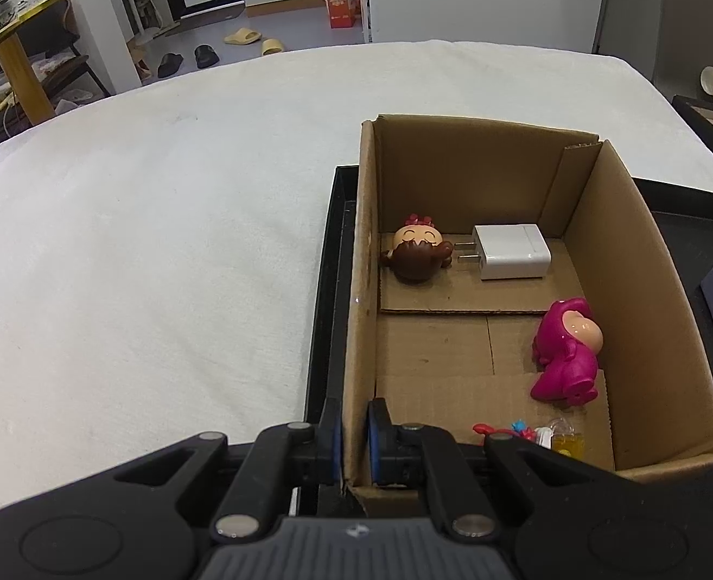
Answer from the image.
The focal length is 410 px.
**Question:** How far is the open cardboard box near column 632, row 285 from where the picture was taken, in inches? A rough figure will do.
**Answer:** Roughly 7 inches.

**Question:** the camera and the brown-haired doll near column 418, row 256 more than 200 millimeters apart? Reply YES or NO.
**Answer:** YES.

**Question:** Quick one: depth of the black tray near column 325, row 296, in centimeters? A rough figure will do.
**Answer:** Somewhere near 25 centimeters.

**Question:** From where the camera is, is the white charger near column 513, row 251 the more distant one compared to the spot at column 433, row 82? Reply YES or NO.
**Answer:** NO.

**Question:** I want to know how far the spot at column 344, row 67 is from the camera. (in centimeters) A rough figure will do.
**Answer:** Close to 50 centimeters.

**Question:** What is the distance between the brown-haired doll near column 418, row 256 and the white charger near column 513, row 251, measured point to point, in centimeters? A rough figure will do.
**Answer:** Estimated: 6 centimeters.

